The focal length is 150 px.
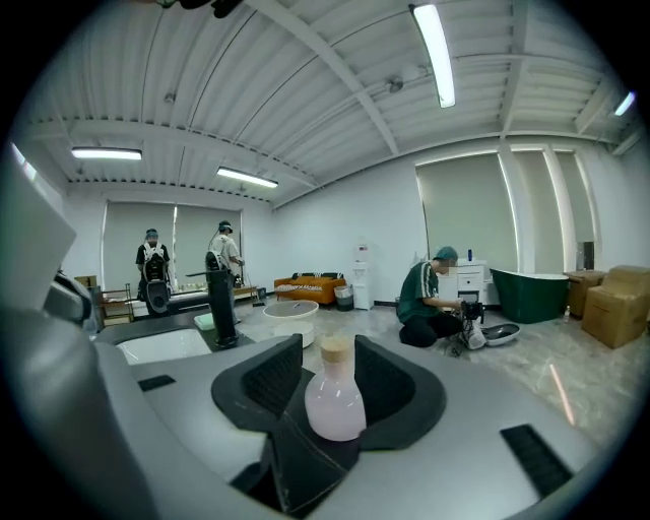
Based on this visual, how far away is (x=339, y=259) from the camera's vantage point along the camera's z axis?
3.472 metres

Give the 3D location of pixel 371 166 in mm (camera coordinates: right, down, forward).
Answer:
(919, -1951, 2874)

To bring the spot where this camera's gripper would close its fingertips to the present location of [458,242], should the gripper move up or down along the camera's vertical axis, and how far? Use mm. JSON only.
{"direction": "up", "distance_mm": 327}

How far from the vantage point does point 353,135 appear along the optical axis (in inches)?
83.43

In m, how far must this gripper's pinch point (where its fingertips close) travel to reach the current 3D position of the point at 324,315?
2.645

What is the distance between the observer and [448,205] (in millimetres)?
2137

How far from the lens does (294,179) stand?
3.050 metres

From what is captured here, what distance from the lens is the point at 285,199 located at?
14.010 ft

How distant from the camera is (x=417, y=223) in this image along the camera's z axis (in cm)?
246.1

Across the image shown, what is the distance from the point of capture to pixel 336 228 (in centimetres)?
347.2

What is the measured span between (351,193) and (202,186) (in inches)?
142.15

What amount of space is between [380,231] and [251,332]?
285.1 centimetres

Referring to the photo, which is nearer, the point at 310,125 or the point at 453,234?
the point at 310,125

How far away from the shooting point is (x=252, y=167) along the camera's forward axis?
2.438 metres

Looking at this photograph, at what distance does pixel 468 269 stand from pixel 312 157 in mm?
3217

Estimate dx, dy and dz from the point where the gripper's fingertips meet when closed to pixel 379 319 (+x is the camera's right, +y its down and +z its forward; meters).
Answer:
(0.838, 0.922, 2.188)

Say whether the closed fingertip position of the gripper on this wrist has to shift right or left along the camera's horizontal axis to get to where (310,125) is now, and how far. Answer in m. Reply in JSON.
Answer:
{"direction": "left", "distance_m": 0.246}

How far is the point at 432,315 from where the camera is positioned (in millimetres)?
1215

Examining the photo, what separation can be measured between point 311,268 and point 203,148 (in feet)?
11.077

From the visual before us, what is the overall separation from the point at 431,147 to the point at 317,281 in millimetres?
3590

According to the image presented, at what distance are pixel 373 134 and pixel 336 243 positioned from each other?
2283 mm

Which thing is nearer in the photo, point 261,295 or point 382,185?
point 382,185

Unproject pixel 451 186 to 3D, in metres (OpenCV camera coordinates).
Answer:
(2.130, -1.246, 2.066)

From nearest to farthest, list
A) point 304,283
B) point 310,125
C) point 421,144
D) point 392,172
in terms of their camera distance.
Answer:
point 310,125 → point 421,144 → point 392,172 → point 304,283

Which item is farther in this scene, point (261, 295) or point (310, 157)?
point (261, 295)

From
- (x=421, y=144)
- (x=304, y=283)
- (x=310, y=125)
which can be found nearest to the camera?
(x=310, y=125)

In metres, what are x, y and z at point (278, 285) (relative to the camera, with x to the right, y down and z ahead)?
(-1.278, 0.715, 3.886)
